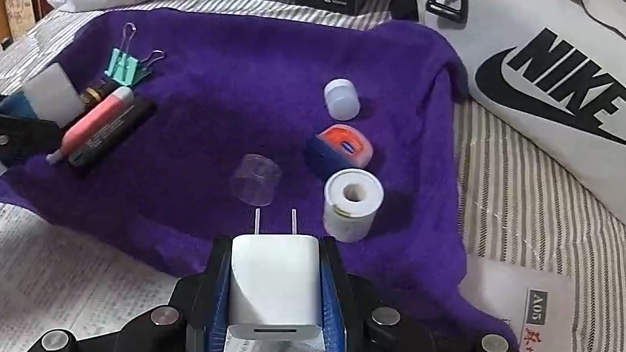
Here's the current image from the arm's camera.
Rebuilding this photo as paper cutout layers, should the white charger be placed behind the white roll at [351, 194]?
A) yes
B) no
Answer: B) no
Imagine walking toward the camera from a point far beyond both objects along its line of sight. Which would you reach first, the white roll or the white charger?
A) the white roll
B) the white charger
Answer: A) the white roll
If you rotated this photo by 180 degrees, would the white charger be the higher of the two, compared with the white roll?
A) no
B) yes
Answer: B) yes
